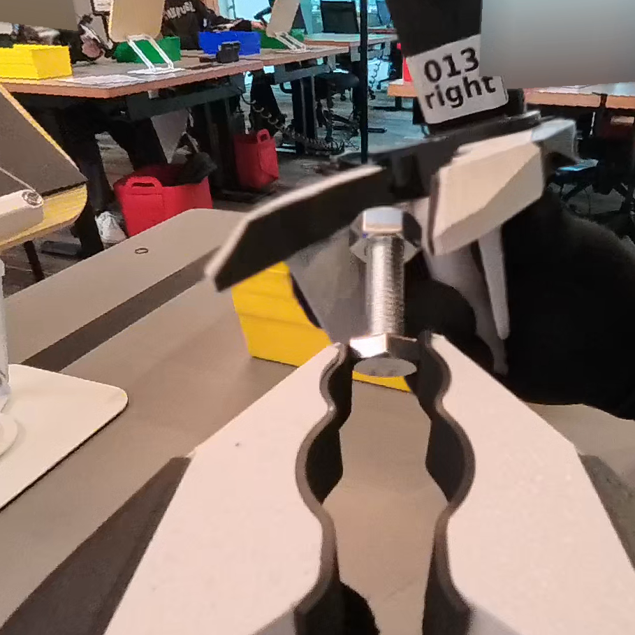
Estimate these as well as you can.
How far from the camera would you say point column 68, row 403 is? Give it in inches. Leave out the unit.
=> 20.5
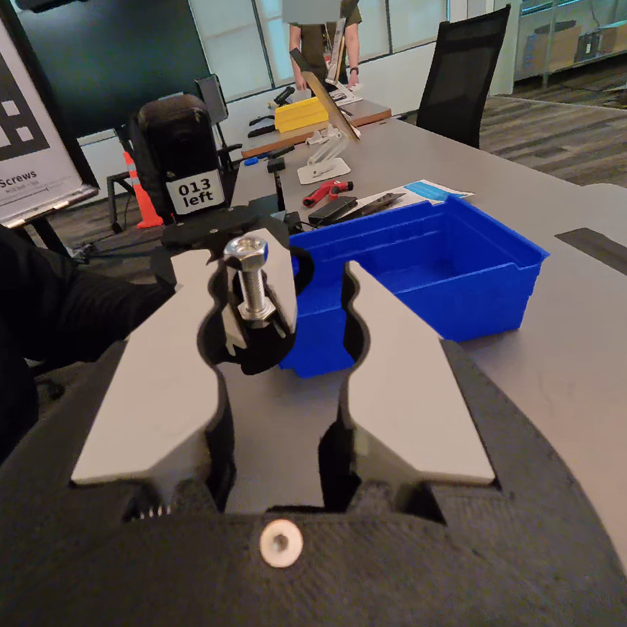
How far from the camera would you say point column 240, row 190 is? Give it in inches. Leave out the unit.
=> 50.2
